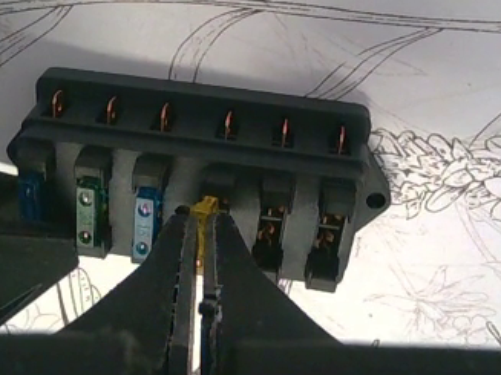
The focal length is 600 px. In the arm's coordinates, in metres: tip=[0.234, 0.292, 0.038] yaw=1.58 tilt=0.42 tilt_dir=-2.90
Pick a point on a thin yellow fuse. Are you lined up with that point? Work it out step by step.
Thin yellow fuse: pixel (207, 207)
Where the gripper would land: (190, 203)
Offset right in the picture ≈ 0.006 m
Offset up in the picture ≈ 0.004 m
Picture right, in the arm's axes = (cos(yaw), sin(yaw)) = (cos(1.58), sin(1.58)) = (-0.009, 1.000)
Picture up, in the arm's axes = (-sin(yaw), cos(yaw)) = (-1.000, -0.009)
Move = offset right × picture right + offset up × picture up = 0.006 × (-0.009, 1.000) + 0.004 × (-1.000, -0.009) = (-0.004, 0.006) m
New position = tip + move = (0.234, 0.292) + (-0.004, 0.006) = (0.230, 0.298) m
Distance to move = √((-0.004)² + 0.006²) = 0.007 m
Lined up (within 0.02 m)? 0.007 < 0.02, so yes
